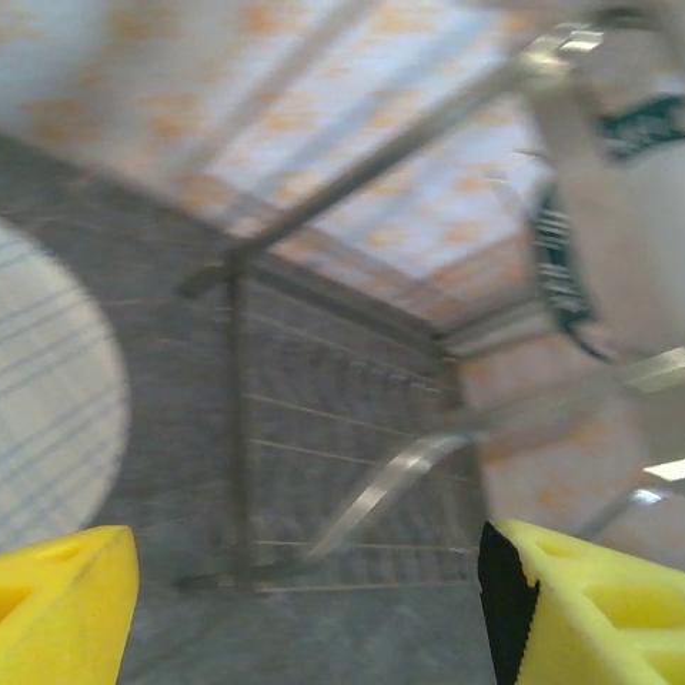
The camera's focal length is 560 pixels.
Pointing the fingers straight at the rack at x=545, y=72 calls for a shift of 5.4 inches to the right and 2.9 inches up.
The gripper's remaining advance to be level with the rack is 11.5 inches.
